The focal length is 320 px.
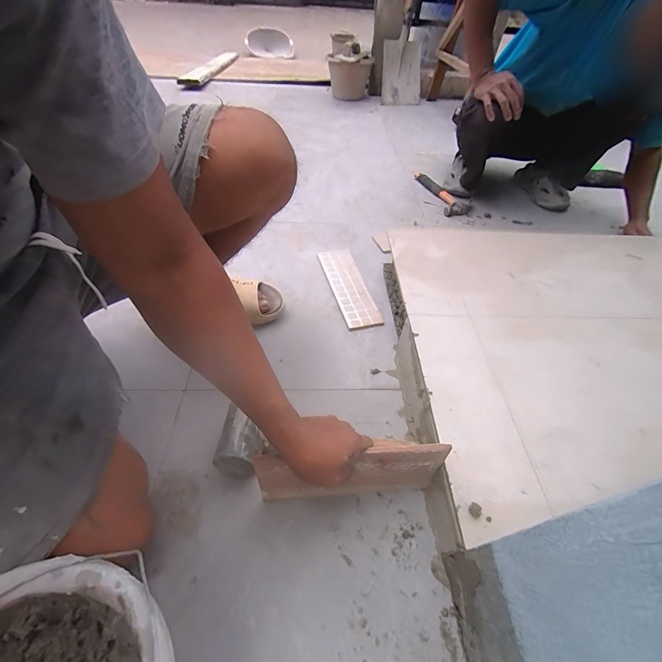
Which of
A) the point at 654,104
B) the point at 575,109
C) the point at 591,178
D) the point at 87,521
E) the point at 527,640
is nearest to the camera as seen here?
the point at 527,640

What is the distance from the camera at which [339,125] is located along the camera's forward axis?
1568 millimetres

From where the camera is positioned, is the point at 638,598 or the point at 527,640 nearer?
the point at 638,598

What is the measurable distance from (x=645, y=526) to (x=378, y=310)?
1.950 ft

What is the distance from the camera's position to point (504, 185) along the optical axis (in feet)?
3.814

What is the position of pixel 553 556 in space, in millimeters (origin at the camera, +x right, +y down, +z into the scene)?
(164, 167, 239)

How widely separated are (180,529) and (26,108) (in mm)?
485

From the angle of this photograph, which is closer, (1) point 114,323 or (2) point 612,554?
(2) point 612,554

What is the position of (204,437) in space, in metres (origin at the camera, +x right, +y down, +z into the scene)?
(-0.215, 0.181, 0.552)

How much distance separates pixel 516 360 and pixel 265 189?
489 mm

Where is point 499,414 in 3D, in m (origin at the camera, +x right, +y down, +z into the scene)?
(0.257, 0.128, 0.495)

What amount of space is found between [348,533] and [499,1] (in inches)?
46.72

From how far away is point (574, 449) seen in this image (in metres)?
0.466

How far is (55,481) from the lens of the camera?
0.328m

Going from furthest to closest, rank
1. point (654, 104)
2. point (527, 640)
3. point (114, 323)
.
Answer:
point (654, 104) → point (114, 323) → point (527, 640)

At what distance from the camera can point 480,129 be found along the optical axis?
88.8 centimetres

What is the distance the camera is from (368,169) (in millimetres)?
1261

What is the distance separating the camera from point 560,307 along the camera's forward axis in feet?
2.140

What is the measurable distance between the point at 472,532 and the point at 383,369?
31.2cm

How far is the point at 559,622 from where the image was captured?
0.232 m

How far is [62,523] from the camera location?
0.325m

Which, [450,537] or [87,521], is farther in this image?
[450,537]

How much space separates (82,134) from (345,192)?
3.386 feet
